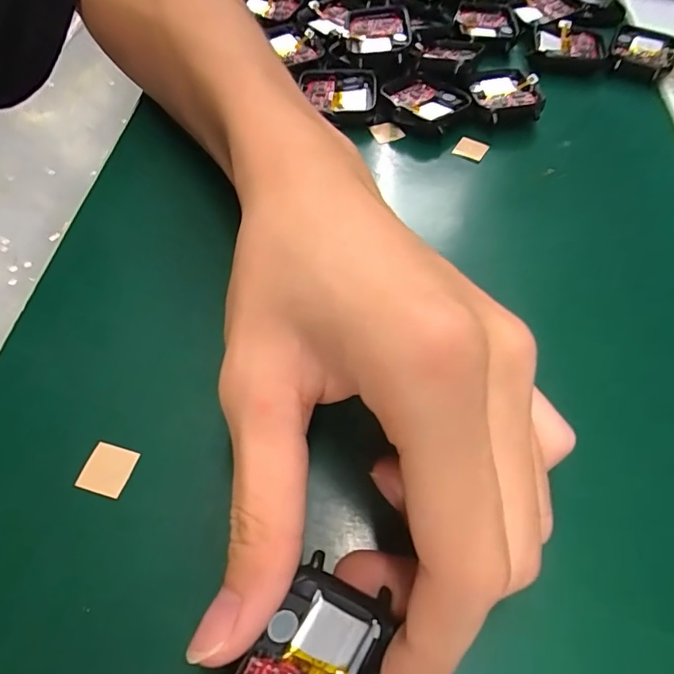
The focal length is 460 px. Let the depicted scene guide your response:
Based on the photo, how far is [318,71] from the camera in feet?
0.832

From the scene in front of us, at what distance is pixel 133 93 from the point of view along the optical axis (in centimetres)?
142.4

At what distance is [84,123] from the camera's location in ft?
4.613

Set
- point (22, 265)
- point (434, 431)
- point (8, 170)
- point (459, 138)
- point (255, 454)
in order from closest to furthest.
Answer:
point (434, 431), point (255, 454), point (459, 138), point (22, 265), point (8, 170)

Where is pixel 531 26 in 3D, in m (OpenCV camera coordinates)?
(0.123, -0.197, 0.289)

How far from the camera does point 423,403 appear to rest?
0.091 meters

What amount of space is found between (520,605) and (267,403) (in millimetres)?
365

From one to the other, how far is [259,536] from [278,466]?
0.017m

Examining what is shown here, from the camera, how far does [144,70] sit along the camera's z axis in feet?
0.724

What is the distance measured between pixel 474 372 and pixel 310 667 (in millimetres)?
85

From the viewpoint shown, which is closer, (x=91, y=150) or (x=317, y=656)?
(x=317, y=656)

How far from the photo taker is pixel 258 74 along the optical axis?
0.168 meters

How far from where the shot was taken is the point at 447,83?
0.247 metres

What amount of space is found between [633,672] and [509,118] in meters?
0.390

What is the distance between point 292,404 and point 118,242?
13.3cm

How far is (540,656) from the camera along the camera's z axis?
0.351 meters

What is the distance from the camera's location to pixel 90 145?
53.48 inches

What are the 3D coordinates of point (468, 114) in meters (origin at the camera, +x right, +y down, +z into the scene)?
(0.070, -0.117, 0.241)

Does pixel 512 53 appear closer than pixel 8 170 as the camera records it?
Yes

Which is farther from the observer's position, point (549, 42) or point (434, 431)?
point (549, 42)

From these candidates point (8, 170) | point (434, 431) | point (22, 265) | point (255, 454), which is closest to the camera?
point (434, 431)

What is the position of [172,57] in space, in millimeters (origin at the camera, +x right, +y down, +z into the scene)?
(-69, -118, 192)

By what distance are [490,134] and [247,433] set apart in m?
0.208
